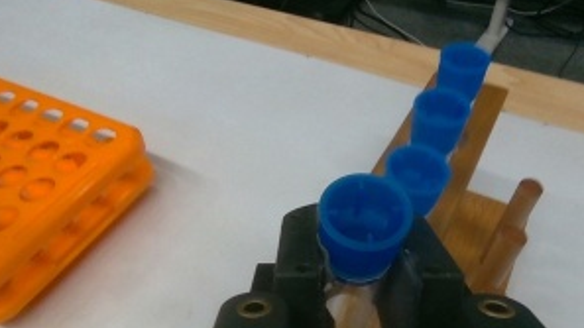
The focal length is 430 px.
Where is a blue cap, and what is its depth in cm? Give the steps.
Pixel: (364, 209)
Edge pixels: (365, 175), (365, 281)
Span in the image = 281 - 175 = 106 px
Real span ≈ 2.1 cm
Depth = focal length * real span / span in the image = 430 * 2.1 / 106 = 8.5 cm
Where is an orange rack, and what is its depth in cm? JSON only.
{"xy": [20, 169], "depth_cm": 23.3}
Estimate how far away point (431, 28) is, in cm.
165.0
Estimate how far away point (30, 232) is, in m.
0.204
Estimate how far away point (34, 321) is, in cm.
22.5
